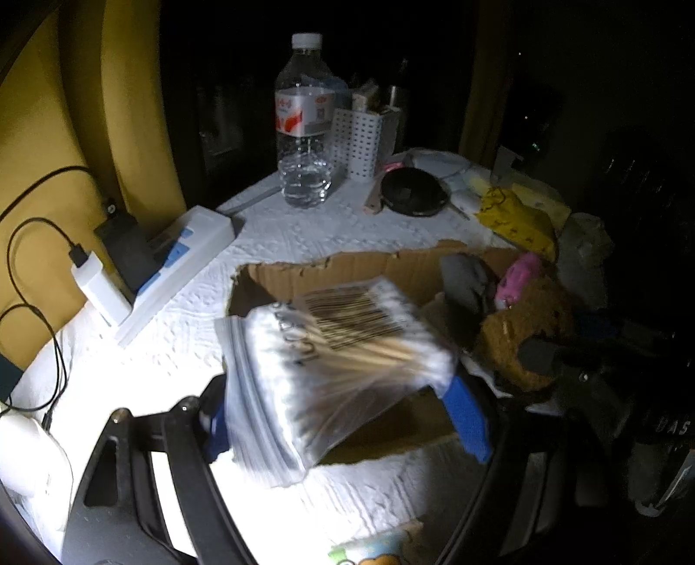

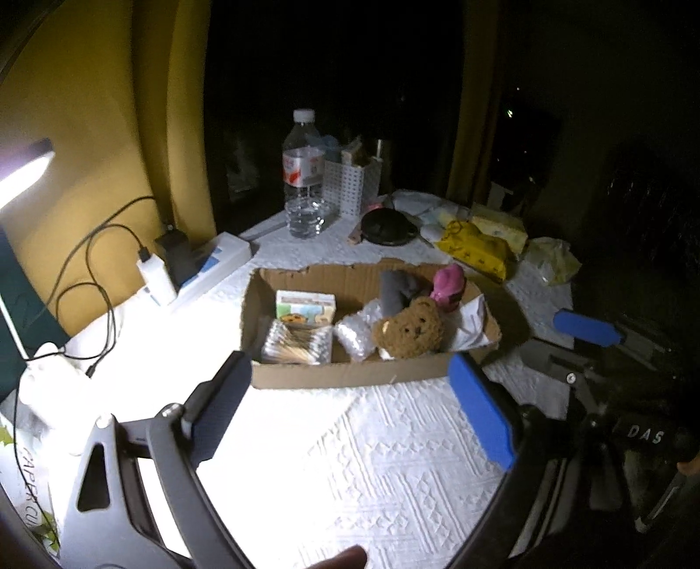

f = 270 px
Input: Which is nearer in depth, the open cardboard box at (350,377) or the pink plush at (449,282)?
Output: open cardboard box
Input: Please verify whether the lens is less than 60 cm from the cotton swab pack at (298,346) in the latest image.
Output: yep
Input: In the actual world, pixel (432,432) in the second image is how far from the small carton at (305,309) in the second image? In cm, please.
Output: 19.1
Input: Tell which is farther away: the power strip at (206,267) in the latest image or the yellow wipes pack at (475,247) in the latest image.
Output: yellow wipes pack
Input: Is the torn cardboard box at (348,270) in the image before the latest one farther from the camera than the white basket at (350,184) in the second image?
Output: nope
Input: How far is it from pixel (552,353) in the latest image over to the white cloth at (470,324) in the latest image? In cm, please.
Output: 16.7
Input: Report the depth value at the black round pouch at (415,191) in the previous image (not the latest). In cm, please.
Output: 32.2
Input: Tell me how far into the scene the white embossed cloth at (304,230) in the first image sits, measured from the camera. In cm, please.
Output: 31.1
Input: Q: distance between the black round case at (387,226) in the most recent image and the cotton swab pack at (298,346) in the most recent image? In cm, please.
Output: 27.4
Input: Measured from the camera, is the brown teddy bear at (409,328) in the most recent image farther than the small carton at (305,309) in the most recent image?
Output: nope
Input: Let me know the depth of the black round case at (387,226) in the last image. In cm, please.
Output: 45.0
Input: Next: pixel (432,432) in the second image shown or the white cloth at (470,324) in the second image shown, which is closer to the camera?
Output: pixel (432,432) in the second image shown
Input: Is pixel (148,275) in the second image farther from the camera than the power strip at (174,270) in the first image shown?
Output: yep
